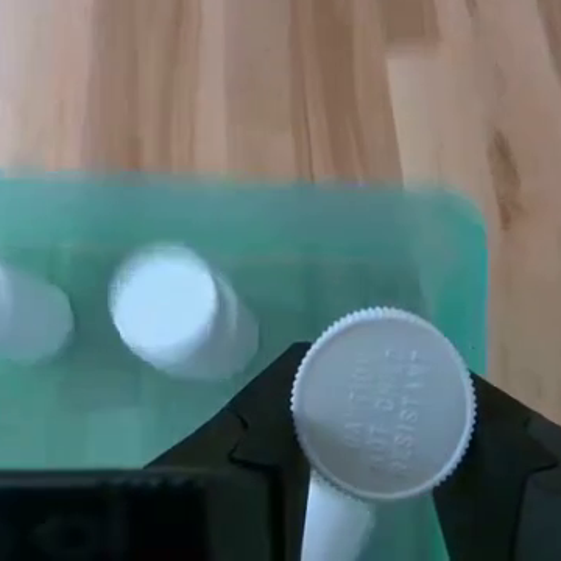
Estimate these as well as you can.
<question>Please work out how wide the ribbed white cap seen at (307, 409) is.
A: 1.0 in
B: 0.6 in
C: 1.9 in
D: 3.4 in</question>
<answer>A</answer>
